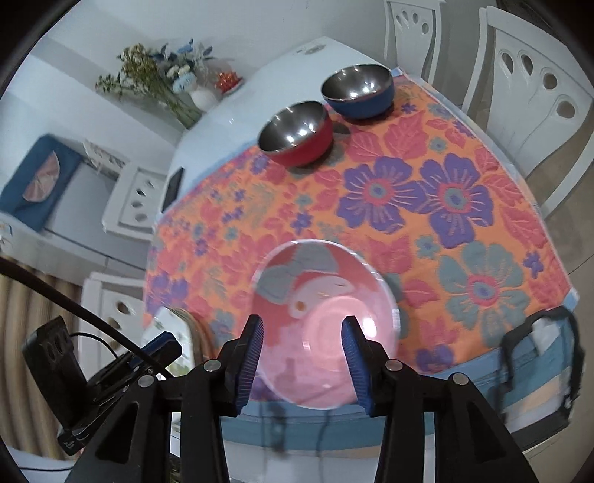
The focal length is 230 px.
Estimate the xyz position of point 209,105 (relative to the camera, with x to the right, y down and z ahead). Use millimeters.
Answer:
(-374, -661, 733)

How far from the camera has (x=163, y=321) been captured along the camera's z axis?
13.61 inches

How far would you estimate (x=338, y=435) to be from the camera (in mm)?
196

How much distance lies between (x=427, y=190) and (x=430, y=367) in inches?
7.54

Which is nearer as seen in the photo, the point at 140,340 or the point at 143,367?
the point at 143,367

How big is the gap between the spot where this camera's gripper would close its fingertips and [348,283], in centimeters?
10.7

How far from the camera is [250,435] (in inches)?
9.55

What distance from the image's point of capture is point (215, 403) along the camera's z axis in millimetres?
64

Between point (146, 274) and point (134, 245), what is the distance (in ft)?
2.500

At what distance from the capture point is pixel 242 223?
0.367 meters

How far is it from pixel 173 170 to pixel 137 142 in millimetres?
310

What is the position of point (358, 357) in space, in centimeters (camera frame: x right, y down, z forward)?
(2.4, 3.9, 8.7)

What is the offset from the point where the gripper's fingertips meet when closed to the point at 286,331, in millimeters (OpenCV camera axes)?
(-14, 36, 108)

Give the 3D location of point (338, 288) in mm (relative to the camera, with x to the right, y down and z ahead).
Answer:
(41, 25, 235)

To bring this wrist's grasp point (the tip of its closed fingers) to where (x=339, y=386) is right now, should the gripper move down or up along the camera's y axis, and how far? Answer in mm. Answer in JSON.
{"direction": "down", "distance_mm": 80}

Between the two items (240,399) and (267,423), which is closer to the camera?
(240,399)

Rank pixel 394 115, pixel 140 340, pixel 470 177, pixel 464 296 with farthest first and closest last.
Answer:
pixel 140 340, pixel 394 115, pixel 470 177, pixel 464 296

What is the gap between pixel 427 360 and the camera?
0.178 meters

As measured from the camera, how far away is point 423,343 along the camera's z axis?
7.30 inches

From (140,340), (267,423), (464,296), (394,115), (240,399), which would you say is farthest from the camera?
(140,340)

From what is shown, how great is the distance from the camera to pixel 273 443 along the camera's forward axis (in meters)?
0.226

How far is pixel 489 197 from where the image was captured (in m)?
0.182

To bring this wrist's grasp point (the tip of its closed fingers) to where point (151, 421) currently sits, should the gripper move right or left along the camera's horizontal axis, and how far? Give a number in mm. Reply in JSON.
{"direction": "left", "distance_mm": 47}

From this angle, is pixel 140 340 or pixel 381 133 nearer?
pixel 381 133

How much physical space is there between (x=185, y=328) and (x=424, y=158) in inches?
15.79

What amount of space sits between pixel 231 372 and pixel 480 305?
0.219 meters

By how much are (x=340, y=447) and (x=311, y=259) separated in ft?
0.694
